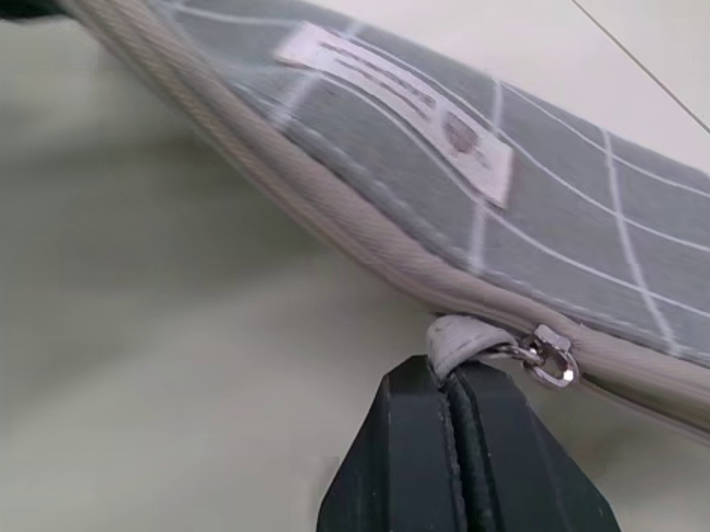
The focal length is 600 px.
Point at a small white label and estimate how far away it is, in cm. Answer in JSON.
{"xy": [469, 146], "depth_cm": 12.9}
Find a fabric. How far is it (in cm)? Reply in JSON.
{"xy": [614, 234], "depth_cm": 14.1}
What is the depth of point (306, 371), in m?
0.12
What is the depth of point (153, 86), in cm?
9.9
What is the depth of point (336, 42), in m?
0.13
